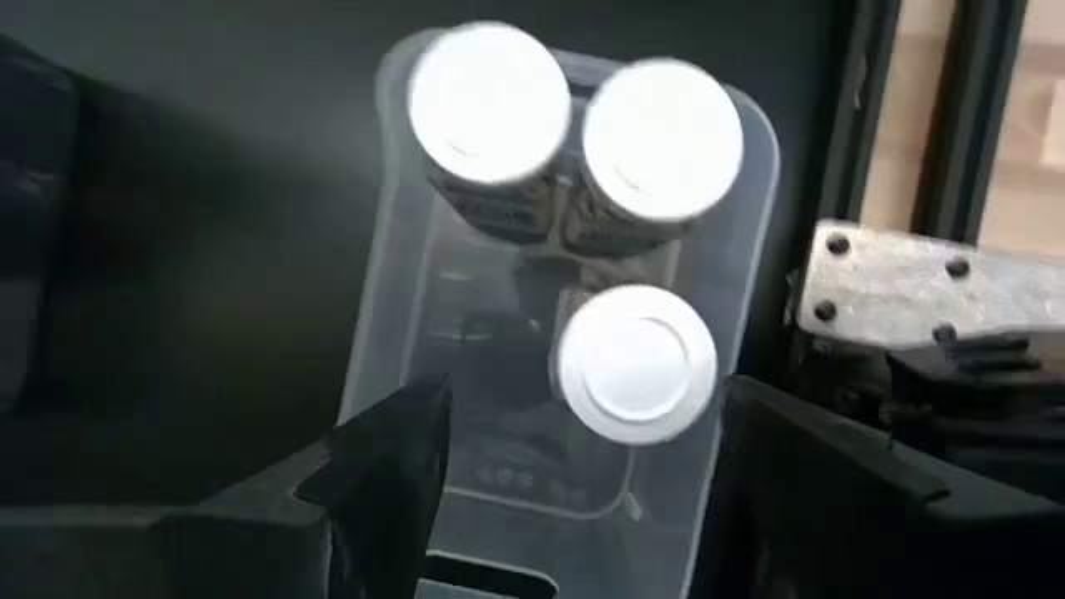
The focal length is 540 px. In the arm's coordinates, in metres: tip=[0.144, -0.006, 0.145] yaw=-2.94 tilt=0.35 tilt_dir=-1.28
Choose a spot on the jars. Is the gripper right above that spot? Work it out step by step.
Jars: at (638, 361)
Spot straight below the gripper: (584, 368)
Gap right in the image: about 0.015 m
Gap up in the image: about 0.002 m
Image right, in the arm's axes = (cos(yaw), sin(yaw)) = (cos(-2.94), sin(-2.94)) = (-0.980, -0.200)
Image up, in the arm's axes = (-sin(yaw), cos(yaw)) = (0.200, -0.980)
Move = gap right * image right + gap up * image up = 0.015 * (-0.980, -0.200) + 0.002 * (0.200, -0.980) = (-0.014, -0.005) m
Goal = tip + move = (0.144, -0.006) + (-0.014, -0.005) = (0.130, -0.011) m
Length of the move = sqrt((-0.014)^2 + (-0.005)^2) = 0.015 m
Lined up (within 0.02 m)? 0.015 < 0.02, so yes
